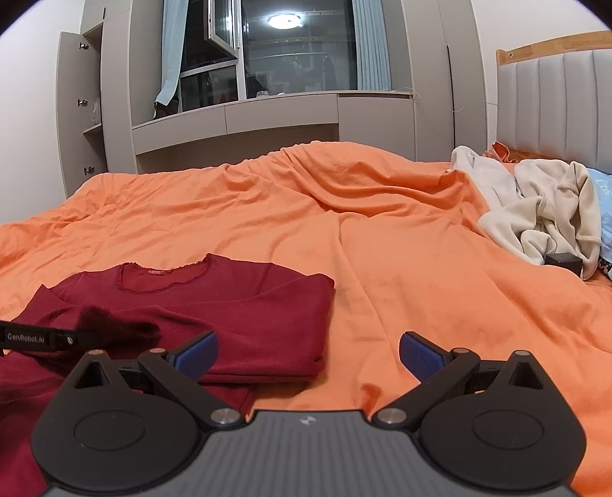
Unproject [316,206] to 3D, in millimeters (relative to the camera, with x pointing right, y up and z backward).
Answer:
(17, 143, -686)

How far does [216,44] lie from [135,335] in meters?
2.07

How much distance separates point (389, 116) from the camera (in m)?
1.46

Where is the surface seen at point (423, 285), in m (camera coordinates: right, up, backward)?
(0.119, -0.022, -0.277)

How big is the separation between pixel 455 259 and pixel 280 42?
2.56 metres

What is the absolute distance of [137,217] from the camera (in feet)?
2.56

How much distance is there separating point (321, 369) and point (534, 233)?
0.41 m

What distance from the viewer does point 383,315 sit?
0.894 ft

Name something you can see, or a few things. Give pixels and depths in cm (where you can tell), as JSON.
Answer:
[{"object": "window", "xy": [298, 50]}, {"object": "bedcover", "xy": [382, 237], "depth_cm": 40.8}, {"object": "sleeve cuff", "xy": [114, 328]}, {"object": "small dark box", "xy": [564, 262]}, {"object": "grey padded headboard", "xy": [554, 99]}]

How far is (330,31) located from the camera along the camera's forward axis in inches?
73.62

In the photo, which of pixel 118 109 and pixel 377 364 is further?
pixel 118 109

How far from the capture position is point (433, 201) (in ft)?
1.92

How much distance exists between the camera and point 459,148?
2.424ft

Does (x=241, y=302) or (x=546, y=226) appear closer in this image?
(x=241, y=302)

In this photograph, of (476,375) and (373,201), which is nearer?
(476,375)

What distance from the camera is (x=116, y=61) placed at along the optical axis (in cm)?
123.2

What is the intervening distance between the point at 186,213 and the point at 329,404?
65.3 cm

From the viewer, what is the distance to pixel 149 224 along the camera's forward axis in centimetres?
64.4
